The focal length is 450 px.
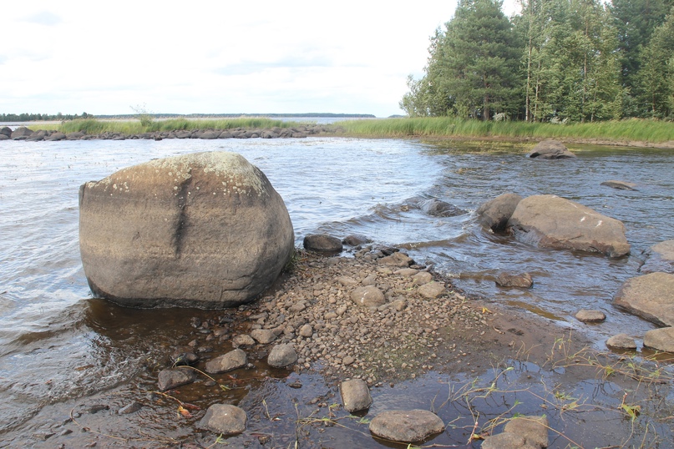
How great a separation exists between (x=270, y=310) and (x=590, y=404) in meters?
3.85

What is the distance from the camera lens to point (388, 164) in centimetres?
2450

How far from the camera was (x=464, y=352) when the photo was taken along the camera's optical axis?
5.12 m

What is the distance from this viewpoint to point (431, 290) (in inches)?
256

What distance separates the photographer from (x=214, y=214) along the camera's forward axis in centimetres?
627

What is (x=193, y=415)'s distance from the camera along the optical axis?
4137 mm

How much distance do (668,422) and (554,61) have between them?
3928cm

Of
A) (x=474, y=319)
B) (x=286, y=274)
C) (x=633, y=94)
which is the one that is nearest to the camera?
(x=474, y=319)

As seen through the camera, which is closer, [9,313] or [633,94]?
[9,313]

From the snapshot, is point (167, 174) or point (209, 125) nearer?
point (167, 174)

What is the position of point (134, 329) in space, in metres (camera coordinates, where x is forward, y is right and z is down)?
(5.83, -2.61, 1.35)

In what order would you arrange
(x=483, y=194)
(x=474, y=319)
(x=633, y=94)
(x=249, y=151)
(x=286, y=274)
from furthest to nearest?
(x=633, y=94)
(x=249, y=151)
(x=483, y=194)
(x=286, y=274)
(x=474, y=319)

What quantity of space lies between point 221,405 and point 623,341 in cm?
448

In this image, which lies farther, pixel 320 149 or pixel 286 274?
pixel 320 149

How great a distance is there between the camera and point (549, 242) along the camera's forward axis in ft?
30.1

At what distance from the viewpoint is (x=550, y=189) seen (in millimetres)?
15883

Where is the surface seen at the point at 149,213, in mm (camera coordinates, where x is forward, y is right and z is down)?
(6238, -2598, -156)

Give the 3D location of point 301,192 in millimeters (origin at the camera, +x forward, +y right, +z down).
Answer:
(16047, -1248, -1144)

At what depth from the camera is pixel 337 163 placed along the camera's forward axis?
992 inches

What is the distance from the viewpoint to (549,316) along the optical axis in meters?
6.06

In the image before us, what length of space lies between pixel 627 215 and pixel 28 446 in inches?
524

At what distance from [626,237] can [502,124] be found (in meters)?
31.4

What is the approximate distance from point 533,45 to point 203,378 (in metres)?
44.5
